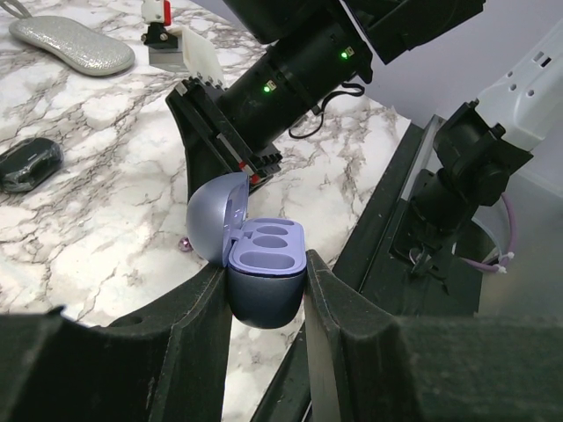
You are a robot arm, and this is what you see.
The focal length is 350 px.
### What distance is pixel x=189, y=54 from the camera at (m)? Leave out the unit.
0.275

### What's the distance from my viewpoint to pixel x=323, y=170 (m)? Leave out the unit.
0.463

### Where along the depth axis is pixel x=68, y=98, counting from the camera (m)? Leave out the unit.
0.409

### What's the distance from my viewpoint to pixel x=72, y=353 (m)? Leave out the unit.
0.041

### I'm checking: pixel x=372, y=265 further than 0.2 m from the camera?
yep

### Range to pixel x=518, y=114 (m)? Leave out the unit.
0.312

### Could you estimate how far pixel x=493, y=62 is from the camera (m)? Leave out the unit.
0.576

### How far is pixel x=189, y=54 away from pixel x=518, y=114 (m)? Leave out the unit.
0.296

